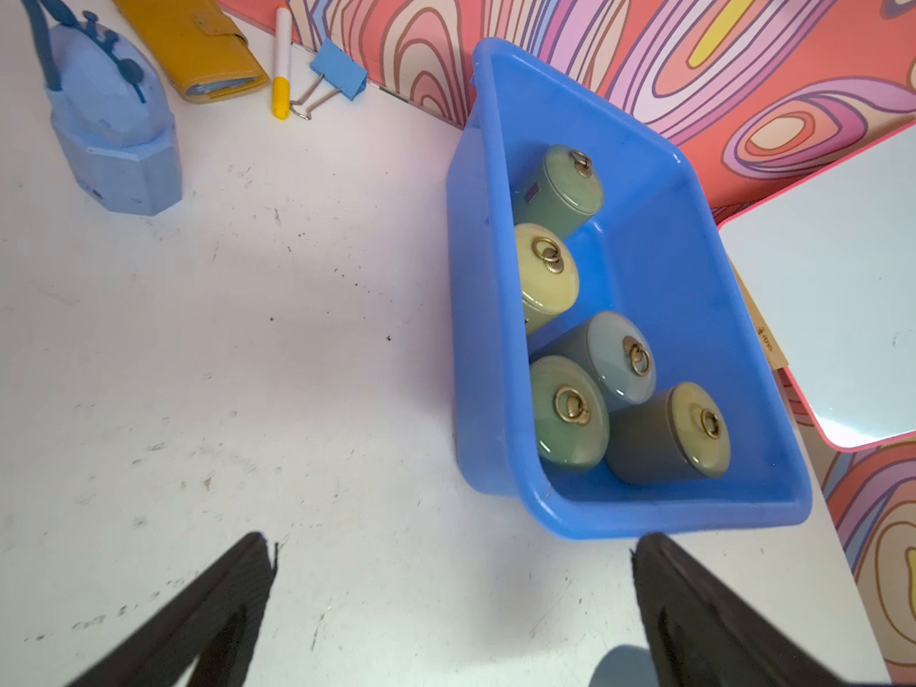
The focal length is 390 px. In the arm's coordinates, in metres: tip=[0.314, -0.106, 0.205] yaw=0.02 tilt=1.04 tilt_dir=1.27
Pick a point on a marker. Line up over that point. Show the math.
Marker: at (281, 59)
Going straight down, the gripper lands at: (311, 557)
Error right in the image: about -0.097 m
Error up in the image: about 0.398 m
Image right, in the arm's axes = (cos(yaw), sin(yaw)) = (cos(0.02), sin(0.02)) = (1.000, 0.020)
Image up, in the arm's axes = (-sin(yaw), cos(yaw)) = (-0.020, 1.000)
Move = error right * image right + error up * image up = -0.097 * (1.000, 0.020) + 0.398 * (-0.020, 1.000) = (-0.105, 0.396) m
New position = tip + move = (0.314, -0.106) + (-0.105, 0.396) = (0.209, 0.290) m
Length of the move = sqrt((-0.105)^2 + 0.396^2) = 0.410 m
Lined up before moving (within 0.02 m)? 0.410 >= 0.02, so no
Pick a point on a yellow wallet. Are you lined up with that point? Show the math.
Yellow wallet: at (197, 42)
Going straight down, the gripper lands at: (311, 557)
Error right in the image: about -0.157 m
Error up in the image: about 0.358 m
Image right, in the arm's axes = (cos(yaw), sin(yaw)) = (cos(0.02), sin(0.02)) = (1.000, 0.020)
Image up, in the arm's axes = (-sin(yaw), cos(yaw)) = (-0.020, 1.000)
Move = error right * image right + error up * image up = -0.157 * (1.000, 0.020) + 0.358 * (-0.020, 1.000) = (-0.164, 0.355) m
New position = tip + move = (0.314, -0.106) + (-0.164, 0.355) = (0.150, 0.249) m
Length of the move = sqrt((-0.164)^2 + 0.355^2) = 0.391 m
Lined up (within 0.02 m)? 0.391 >= 0.02, so no
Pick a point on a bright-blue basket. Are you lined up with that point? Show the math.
Bright-blue basket: at (460, 297)
Going straight down, the gripper lands at: (311, 557)
Error right in the image: about 0.090 m
Error up in the image: about 0.189 m
Image right, in the arm's axes = (cos(yaw), sin(yaw)) = (cos(0.02), sin(0.02)) = (1.000, 0.020)
Image up, in the arm's axes = (-sin(yaw), cos(yaw)) = (-0.020, 1.000)
Move = error right * image right + error up * image up = 0.090 * (1.000, 0.020) + 0.189 * (-0.020, 1.000) = (0.086, 0.191) m
New position = tip + move = (0.314, -0.106) + (0.086, 0.191) = (0.400, 0.085) m
Length of the move = sqrt(0.086^2 + 0.191^2) = 0.209 m
Lined up (within 0.02 m)? 0.209 >= 0.02, so no
